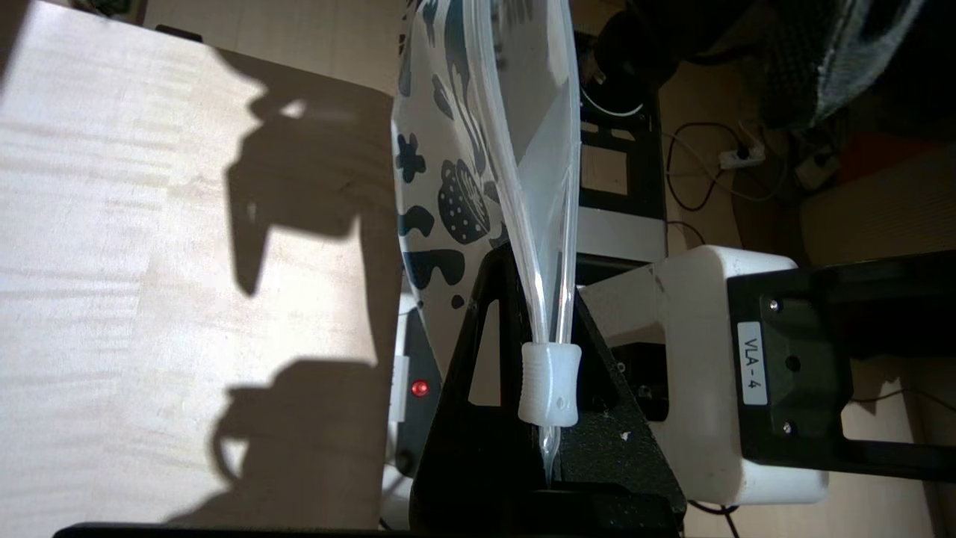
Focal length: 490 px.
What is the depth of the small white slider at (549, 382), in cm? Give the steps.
True size ≈ 1.2 cm
Opposite edges: (547, 427), (552, 342)
Apparent size = √((552 - 547)² + (427 - 342)²) = 85 px
Depth = focal length × true size / apparent size = 490 × 1.2 / 85 = 6.9 cm
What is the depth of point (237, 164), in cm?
26.5
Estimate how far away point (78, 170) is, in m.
0.237
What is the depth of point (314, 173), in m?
0.279
